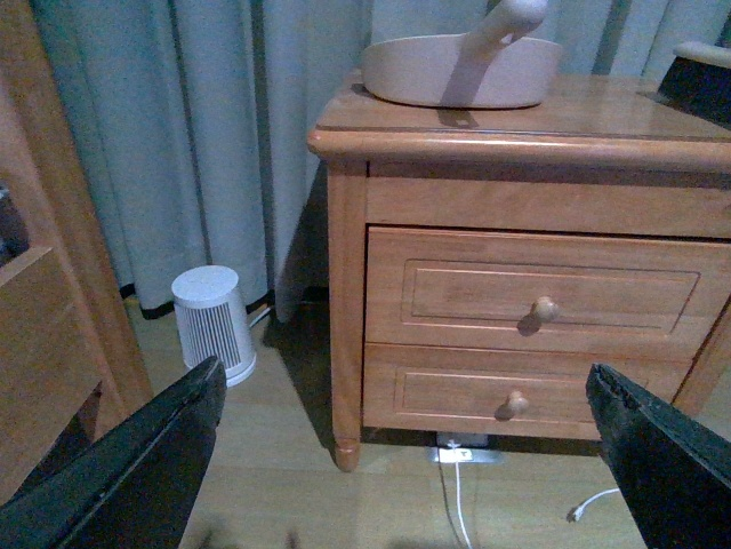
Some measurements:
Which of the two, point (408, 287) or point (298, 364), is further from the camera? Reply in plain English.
Probably point (298, 364).
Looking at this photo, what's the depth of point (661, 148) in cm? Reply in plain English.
36.0 cm, roughly.
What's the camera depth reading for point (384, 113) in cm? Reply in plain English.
The camera is 42.4 cm from point (384, 113).
